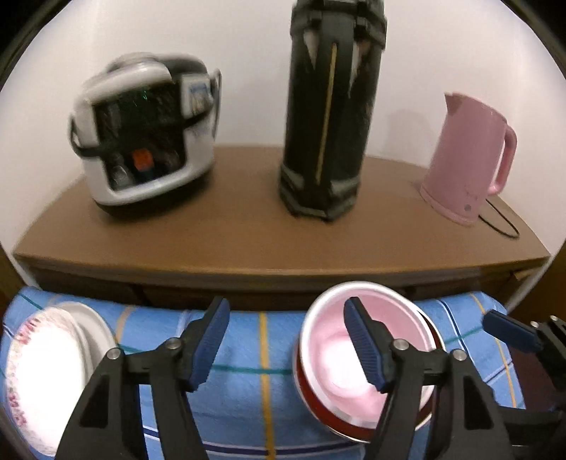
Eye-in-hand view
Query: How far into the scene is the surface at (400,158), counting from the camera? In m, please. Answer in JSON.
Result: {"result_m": 0.529}
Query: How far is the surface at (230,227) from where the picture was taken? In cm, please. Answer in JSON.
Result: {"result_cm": 24.6}
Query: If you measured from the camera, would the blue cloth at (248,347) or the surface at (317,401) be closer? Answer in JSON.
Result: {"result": "surface at (317,401)"}
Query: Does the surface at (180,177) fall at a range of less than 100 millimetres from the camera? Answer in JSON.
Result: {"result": false}
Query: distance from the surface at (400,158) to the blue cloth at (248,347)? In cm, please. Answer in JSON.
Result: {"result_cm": 60.9}
